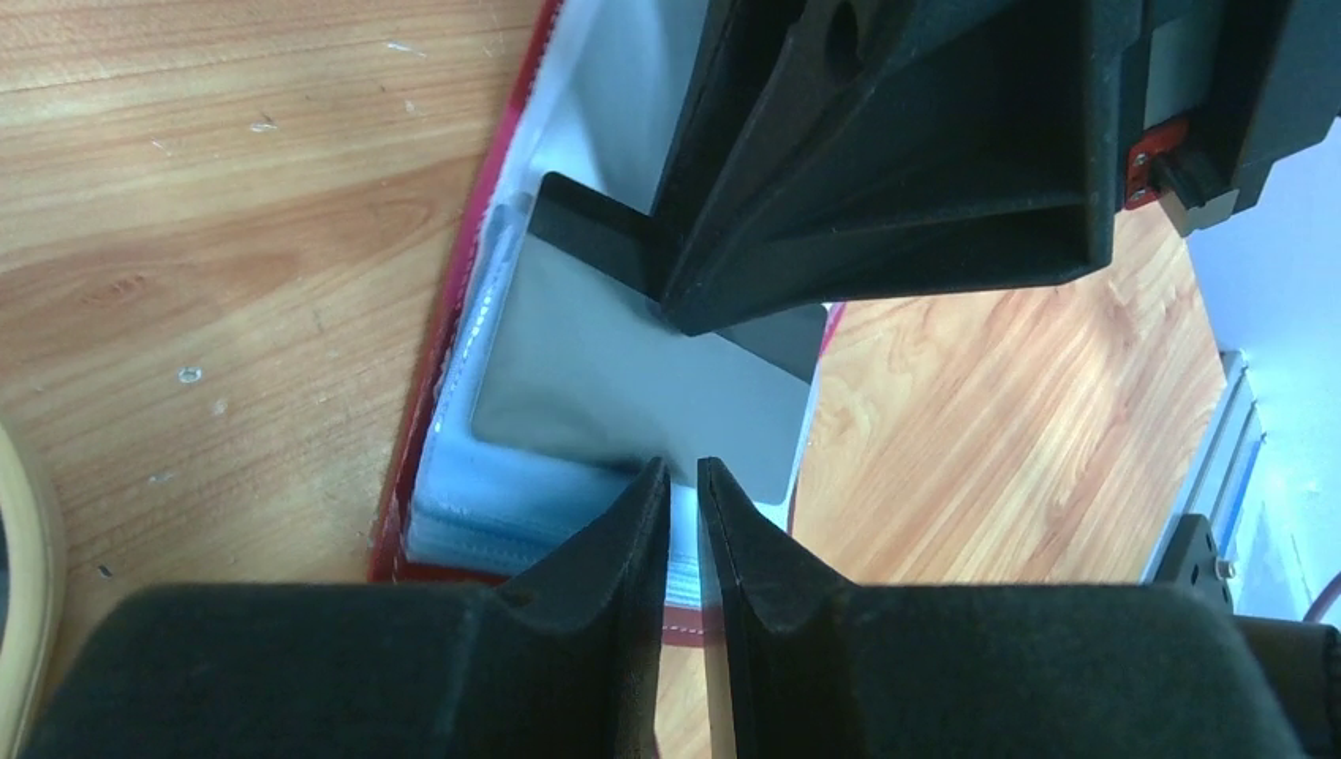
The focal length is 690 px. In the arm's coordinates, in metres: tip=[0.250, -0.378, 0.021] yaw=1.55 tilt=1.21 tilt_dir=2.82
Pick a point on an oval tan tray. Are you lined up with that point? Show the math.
Oval tan tray: at (35, 536)
Where the gripper would land if lowered vertically: (663, 473)
Gap right in the picture: about -0.104 m
Gap up in the picture: about -0.017 m
Picture right, in the arm's axes = (cos(yaw), sin(yaw)) = (cos(1.55), sin(1.55)) = (0.021, 1.000)
Picture up, in the arm's axes = (-sin(yaw), cos(yaw)) = (-1.000, 0.021)
Move = gap right * picture right + gap up * picture up = -0.104 * (0.021, 1.000) + (-0.017) * (-1.000, 0.021) = (0.015, -0.104) m
Goal = tip + move = (0.250, -0.378) + (0.015, -0.104) = (0.265, -0.482) m
Length of the move = sqrt(0.015^2 + (-0.104)^2) = 0.105 m
Lined up (within 0.02 m)? 0.105 >= 0.02, so no
